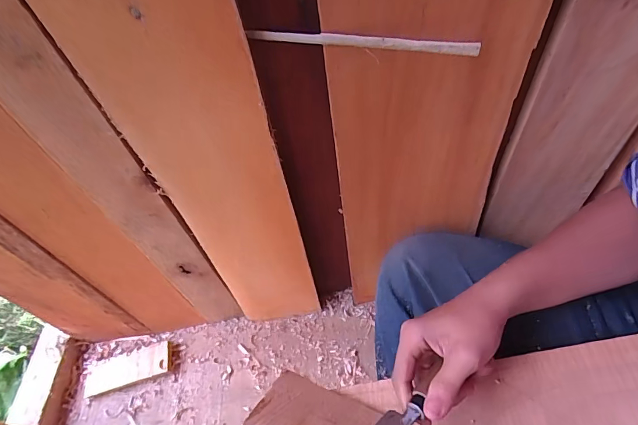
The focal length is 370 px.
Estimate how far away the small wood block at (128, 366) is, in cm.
55.0
